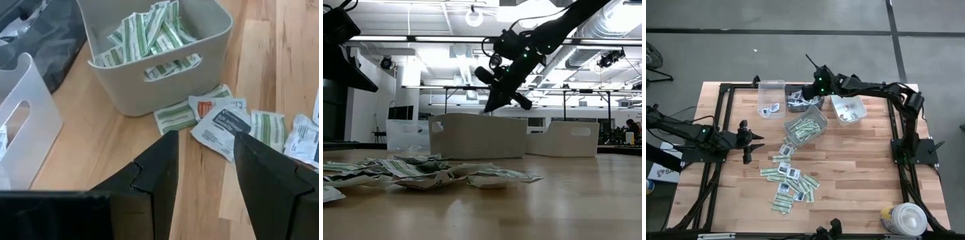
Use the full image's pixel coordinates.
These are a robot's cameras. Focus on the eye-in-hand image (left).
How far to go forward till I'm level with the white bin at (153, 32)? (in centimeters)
The white bin at (153, 32): 21.1 cm.
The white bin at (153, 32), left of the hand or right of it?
Left, as far as I can tell.
